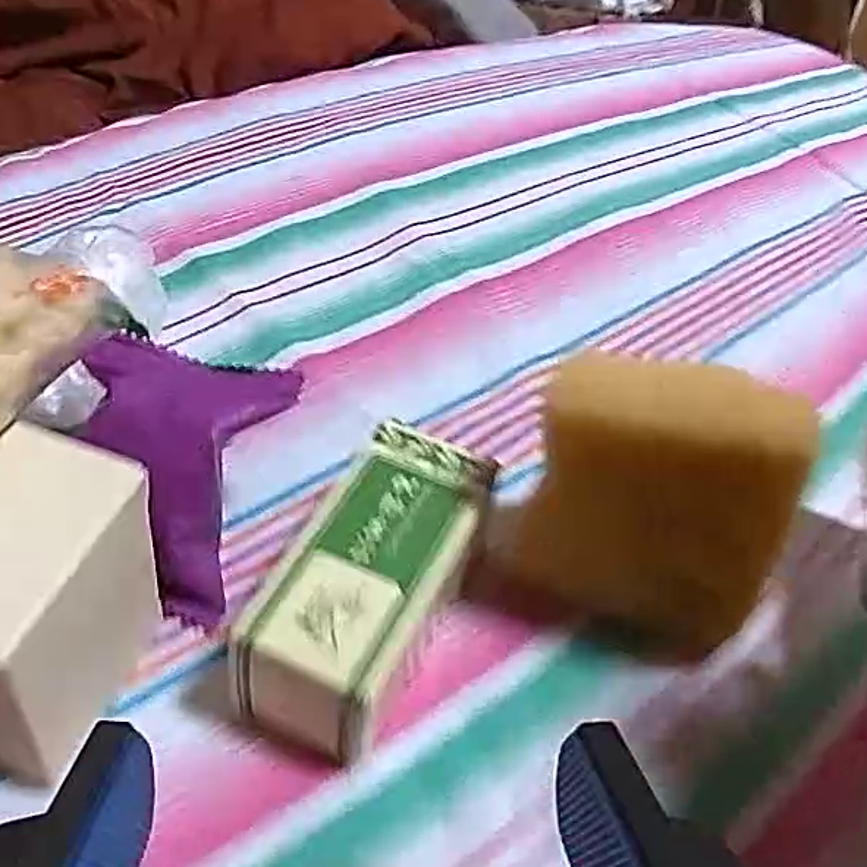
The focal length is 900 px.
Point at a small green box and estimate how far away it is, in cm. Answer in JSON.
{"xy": [344, 609], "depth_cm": 17.6}
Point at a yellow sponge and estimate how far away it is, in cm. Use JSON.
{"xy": [662, 515], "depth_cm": 18.0}
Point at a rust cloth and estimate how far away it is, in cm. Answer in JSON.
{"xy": [9, 59], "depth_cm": 45.9}
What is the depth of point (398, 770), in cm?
18.5
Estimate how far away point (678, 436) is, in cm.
16.6
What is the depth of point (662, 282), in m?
0.314
